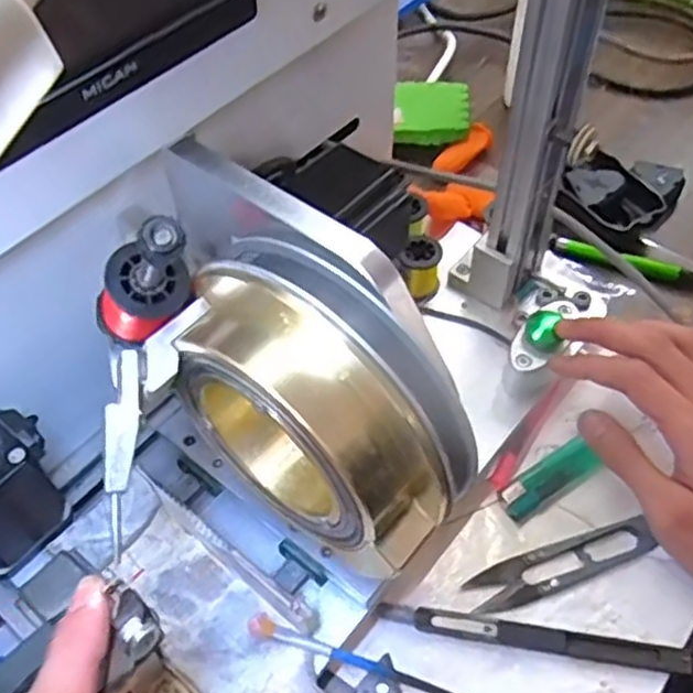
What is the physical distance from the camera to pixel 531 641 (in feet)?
1.193

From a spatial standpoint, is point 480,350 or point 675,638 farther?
point 480,350

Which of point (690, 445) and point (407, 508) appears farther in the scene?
point (690, 445)

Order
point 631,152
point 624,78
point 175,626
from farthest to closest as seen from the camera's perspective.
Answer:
1. point 624,78
2. point 631,152
3. point 175,626

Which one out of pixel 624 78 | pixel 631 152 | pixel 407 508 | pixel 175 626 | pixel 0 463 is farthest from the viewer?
pixel 624 78

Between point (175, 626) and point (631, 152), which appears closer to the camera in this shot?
point (175, 626)

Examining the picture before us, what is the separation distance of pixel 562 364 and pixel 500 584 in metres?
0.117

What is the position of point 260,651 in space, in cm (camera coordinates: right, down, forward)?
(-3.9, 13.7, 34.4)

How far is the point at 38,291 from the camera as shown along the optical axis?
1.111 ft

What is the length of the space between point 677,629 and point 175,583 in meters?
0.243

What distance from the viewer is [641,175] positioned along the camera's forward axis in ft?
1.754

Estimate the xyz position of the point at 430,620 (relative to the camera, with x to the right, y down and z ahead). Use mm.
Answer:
(41, 134, 370)

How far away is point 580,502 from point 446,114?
313 mm

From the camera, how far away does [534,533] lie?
0.403 m

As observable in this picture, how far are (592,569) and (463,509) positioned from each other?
72mm

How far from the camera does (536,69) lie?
13.77 inches

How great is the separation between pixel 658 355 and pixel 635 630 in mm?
135

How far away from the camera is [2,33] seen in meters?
0.099

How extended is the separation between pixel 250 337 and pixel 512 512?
0.700ft

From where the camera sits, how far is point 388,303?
232 mm

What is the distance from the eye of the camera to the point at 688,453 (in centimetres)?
35.3

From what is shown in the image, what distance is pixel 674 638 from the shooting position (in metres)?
0.364

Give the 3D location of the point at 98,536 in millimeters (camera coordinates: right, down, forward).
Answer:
(-114, 87, 351)
